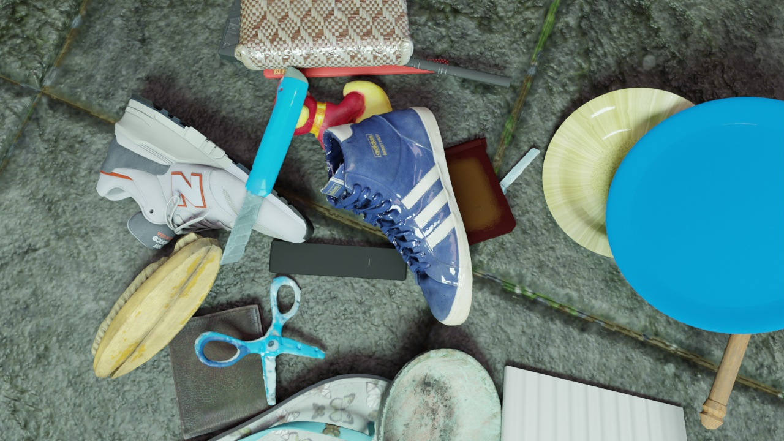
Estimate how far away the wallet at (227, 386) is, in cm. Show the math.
Edge pixels: (212, 312), (230, 426)
Real size across the line of sight ≈ 12.1 cm
Size in pixels = √((230 - 212)² + (426 - 312)²) = 115 px
Focal length ≈ 560 px
Depth = focal length × real size / size in pixels = 560 × 12.1 / 115 = 58.9 cm
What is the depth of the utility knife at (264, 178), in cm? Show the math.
Edge pixels: (297, 69), (234, 263)
Real size across the line of sight ≈ 19.5 cm
Size in pixels = √((297 - 234)² + (263 - 69)²) = 204 px
Depth = focal length × real size / size in pixels = 560 × 19.5 / 204 = 53.5 cm
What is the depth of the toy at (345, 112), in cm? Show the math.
Edge pixels: (294, 134), (381, 87)
Real size across the line of sight ≈ 10.9 cm
Size in pixels = √((381 - 294)² + (134 - 87)²) = 99 px
Depth = focal length × real size / size in pixels = 560 × 10.9 / 99 = 61.7 cm
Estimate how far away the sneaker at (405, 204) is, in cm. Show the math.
Edge pixels: (395, 110), (452, 326)
Real size across the line of sight ≈ 22.5 cm
Size in pixels = √((452 - 395)² + (326 - 110)²) = 223 px
Depth = focal length × real size / size in pixels = 560 × 22.5 / 223 = 56.5 cm
